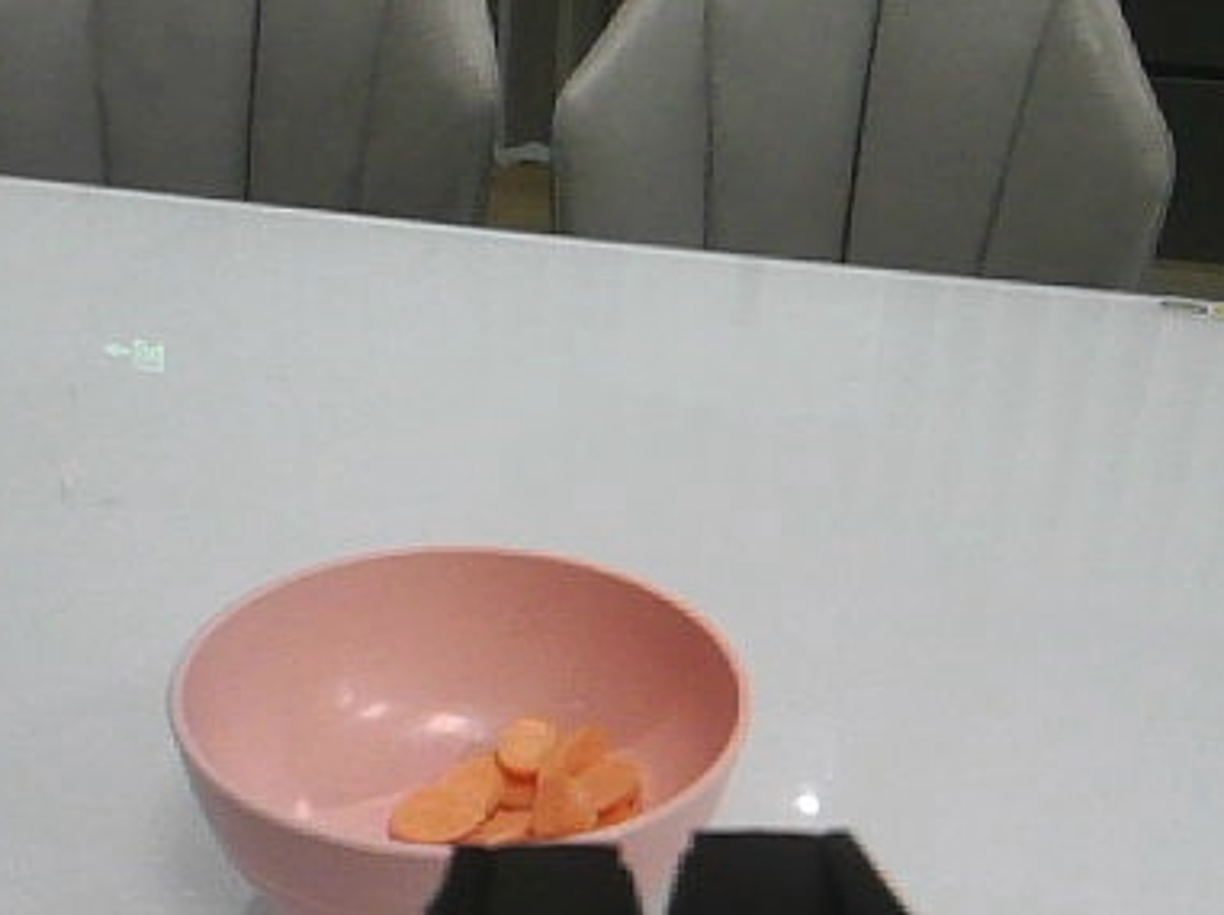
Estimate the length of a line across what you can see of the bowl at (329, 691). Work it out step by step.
Actual size ≈ 13.5 cm
Edges: (199, 798), (744, 671)
Size in pixels = √((744 − 199)² + (798 − 671)²) = 560 px
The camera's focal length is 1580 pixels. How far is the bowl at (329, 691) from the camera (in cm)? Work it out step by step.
Distance from the camera = focal length × actual size / size in pixels = 1580 × 13.5 / 560 = 38.1 cm
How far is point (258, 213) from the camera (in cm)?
91.1
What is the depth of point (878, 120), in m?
1.27
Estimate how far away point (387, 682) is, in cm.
42.4
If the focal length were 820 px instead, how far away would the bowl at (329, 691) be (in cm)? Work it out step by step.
Distance from the camera = focal length × actual size / size in pixels = 820 × 13.5 / 560 = 19.8 cm
